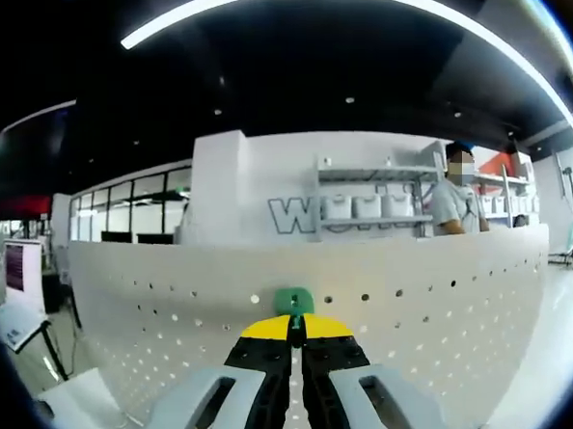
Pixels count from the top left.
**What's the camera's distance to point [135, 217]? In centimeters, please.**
341.8 centimeters

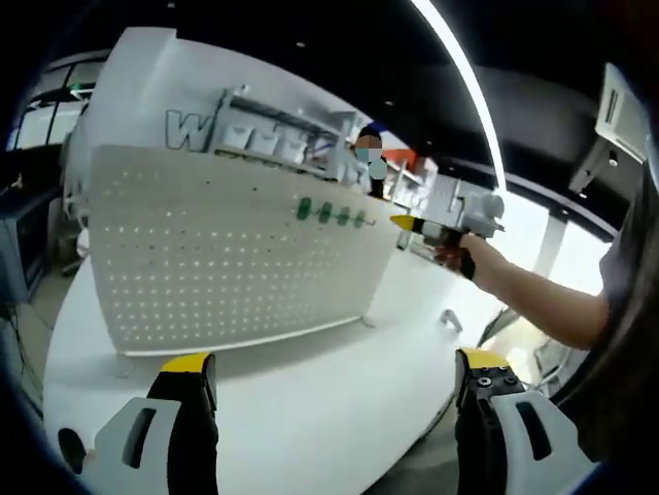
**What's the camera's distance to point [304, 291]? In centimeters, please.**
48.3 centimeters

